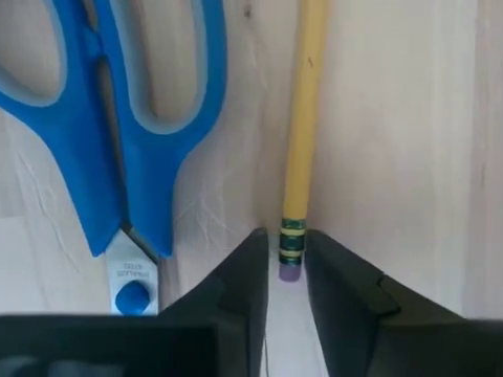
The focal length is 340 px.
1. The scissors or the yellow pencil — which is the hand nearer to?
yellow pencil
